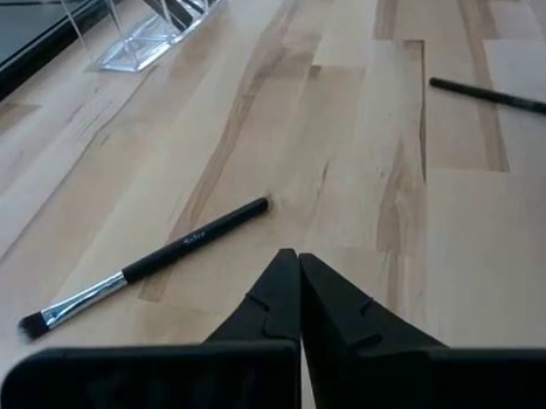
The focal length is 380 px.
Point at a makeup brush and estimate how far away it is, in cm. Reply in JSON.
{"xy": [34, 326], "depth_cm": 17.5}
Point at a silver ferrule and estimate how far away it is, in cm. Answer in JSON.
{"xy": [62, 310], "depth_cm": 18.1}
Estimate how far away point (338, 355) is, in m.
0.07
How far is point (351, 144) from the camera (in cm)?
23.8
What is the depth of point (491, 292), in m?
0.16
